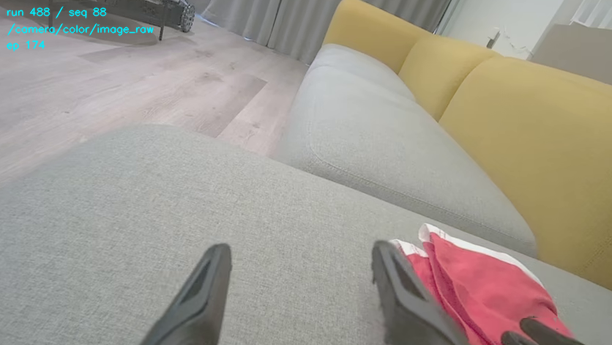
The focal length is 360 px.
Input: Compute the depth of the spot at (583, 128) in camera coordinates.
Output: 84.7 cm.
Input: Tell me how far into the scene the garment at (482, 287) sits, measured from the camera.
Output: Close to 27.5 cm.
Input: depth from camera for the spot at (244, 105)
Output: Close to 187.0 cm.
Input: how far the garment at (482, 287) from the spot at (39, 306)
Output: About 30.7 cm, straight-line.
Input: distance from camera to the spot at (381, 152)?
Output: It's roughly 75.3 cm from the lens.
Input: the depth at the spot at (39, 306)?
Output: Close to 19.3 cm.
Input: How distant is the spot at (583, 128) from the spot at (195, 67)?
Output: The distance is about 187.5 cm.
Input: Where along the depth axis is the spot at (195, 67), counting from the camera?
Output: Roughly 213.1 cm from the viewpoint.
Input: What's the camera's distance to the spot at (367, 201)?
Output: 49.1 cm.
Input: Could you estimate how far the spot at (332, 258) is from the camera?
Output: Somewhere near 32.7 cm.
